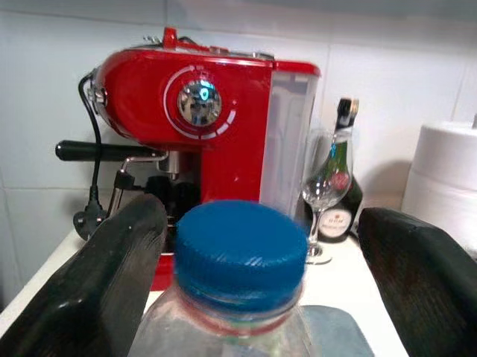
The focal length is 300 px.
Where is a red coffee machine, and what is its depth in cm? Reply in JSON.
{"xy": [220, 114], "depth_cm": 31.3}
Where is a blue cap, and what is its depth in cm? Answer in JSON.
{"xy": [241, 251], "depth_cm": 7.5}
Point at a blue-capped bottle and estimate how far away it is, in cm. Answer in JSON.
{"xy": [229, 305], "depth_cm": 7.4}
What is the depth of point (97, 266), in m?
0.061
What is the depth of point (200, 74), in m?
0.296
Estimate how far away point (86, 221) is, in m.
0.380
